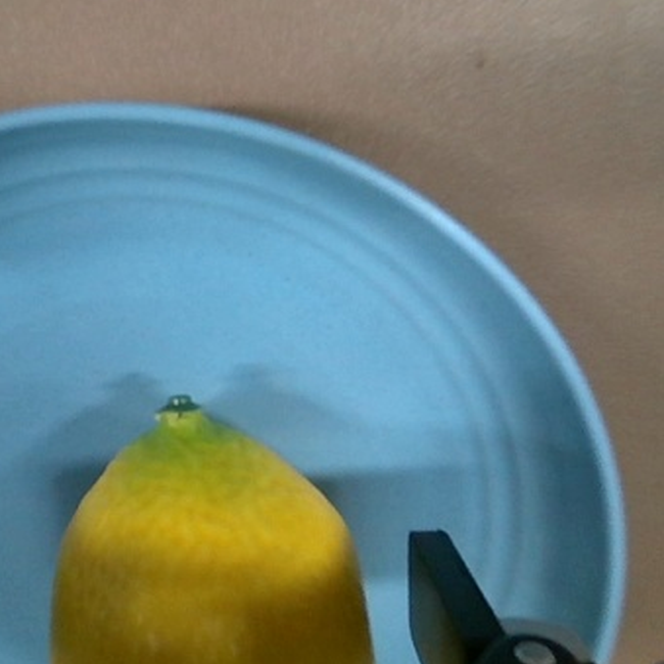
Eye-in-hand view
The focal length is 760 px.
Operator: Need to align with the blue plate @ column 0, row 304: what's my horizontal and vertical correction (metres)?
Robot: 0.039 m to the left, 0.052 m up
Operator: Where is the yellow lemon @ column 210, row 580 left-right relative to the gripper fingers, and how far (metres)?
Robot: 0.006 m to the right
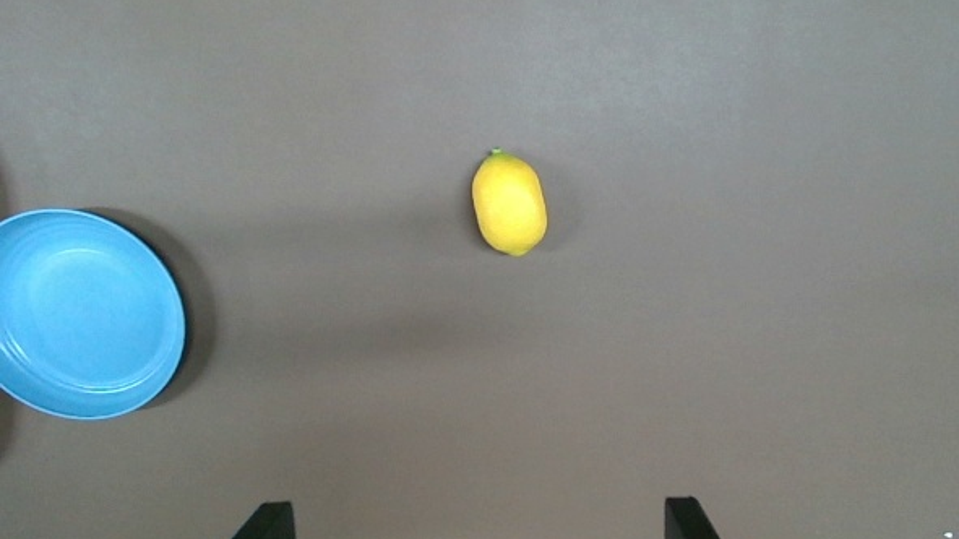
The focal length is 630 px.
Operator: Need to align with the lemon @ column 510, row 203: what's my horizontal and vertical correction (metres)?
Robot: 0.004 m to the right, 0.080 m up
